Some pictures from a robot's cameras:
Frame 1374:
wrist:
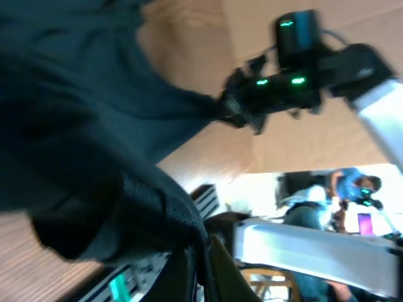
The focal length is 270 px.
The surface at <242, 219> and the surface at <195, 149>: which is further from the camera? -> the surface at <195, 149>
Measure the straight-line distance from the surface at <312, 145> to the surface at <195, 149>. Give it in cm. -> 42.0 centimeters
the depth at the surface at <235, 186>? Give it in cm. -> 81.1 centimeters
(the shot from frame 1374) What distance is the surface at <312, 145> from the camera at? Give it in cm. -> 85.4 centimeters
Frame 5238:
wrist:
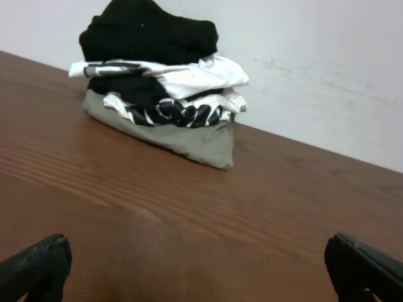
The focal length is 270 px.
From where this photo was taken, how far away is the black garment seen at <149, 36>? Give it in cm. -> 42.2 centimeters
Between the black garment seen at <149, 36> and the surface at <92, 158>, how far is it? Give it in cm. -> 20.6 centimeters
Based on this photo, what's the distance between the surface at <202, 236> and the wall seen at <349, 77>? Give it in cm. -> 44.8 centimeters
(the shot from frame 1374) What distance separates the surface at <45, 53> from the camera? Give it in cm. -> 34.8 centimeters
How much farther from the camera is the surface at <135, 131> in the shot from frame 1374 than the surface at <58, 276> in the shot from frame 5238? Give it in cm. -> 37.6 centimeters
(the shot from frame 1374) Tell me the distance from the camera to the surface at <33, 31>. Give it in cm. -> 33.8 centimeters
